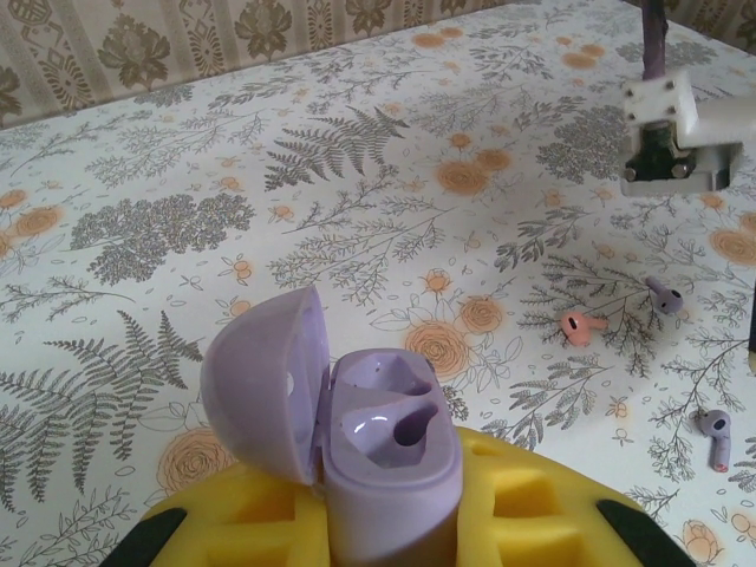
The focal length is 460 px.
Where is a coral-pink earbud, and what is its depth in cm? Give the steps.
Position in the image: (575, 324)
Edge pixels: (578, 345), (586, 315)
Apparent size = sqrt((586 - 578)^2 + (345 - 315)^2) = 31 px
Physical size ≈ 2.0 cm
Distance = focal length * physical size / apparent size = 460 * 2.0 / 31 = 29.7 cm
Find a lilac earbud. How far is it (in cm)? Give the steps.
Position in the image: (715, 422)
Edge pixels: (715, 410), (715, 469)
Apparent size = 469 - 410 = 59 px
Physical size ≈ 3.1 cm
Distance = focal length * physical size / apparent size = 460 * 3.1 / 59 = 24.2 cm
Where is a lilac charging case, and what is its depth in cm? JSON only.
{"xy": [371, 419], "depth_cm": 7.2}
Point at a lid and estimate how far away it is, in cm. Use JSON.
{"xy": [264, 380], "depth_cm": 5.7}
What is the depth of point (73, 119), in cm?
42.9
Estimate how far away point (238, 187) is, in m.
0.376
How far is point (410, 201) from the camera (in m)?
0.373
